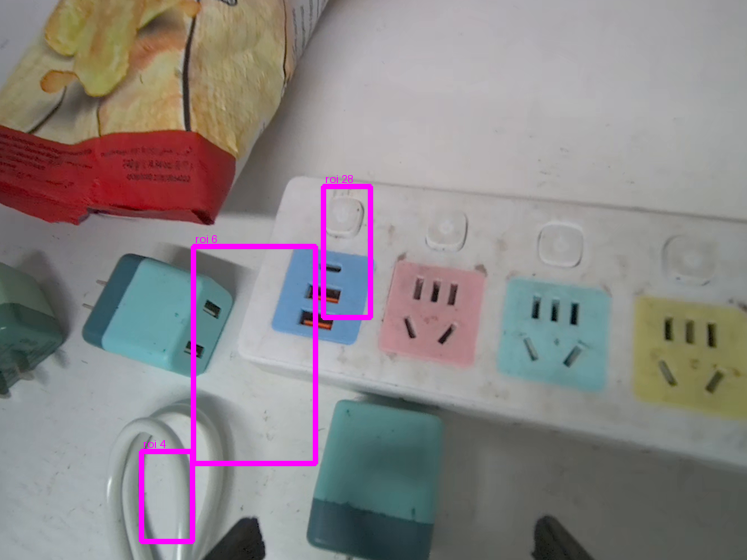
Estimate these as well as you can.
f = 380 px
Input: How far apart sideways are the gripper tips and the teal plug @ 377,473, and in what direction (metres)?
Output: left 0.005 m
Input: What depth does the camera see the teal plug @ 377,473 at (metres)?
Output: about 0.126 m
